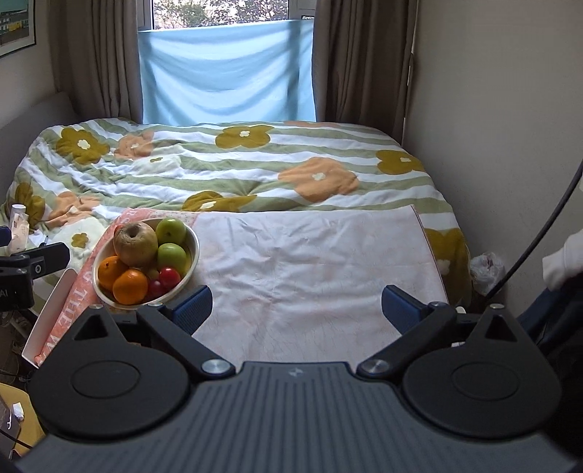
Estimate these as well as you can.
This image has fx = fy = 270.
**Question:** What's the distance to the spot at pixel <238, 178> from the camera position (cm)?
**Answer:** About 96.2 centimetres

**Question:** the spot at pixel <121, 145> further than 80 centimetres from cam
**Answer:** Yes

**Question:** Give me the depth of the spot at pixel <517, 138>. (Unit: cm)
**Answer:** About 61.8 centimetres

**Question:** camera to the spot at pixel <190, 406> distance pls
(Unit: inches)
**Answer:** About 1.7 inches

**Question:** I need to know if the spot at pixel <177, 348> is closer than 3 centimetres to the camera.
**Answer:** No

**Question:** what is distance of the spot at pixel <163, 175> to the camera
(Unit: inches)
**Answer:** About 38.8 inches

